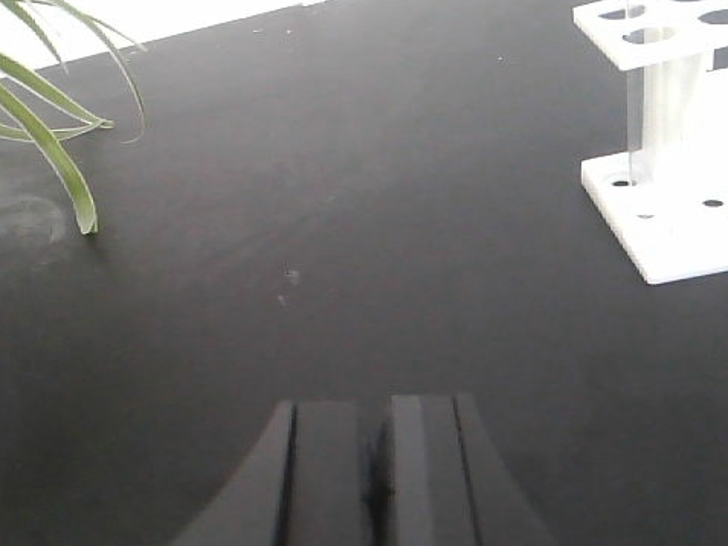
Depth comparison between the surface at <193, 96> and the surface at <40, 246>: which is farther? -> The surface at <193, 96>
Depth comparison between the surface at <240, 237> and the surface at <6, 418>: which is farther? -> The surface at <240, 237>
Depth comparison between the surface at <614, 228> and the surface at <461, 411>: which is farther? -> The surface at <614, 228>
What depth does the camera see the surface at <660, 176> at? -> 14.5 inches
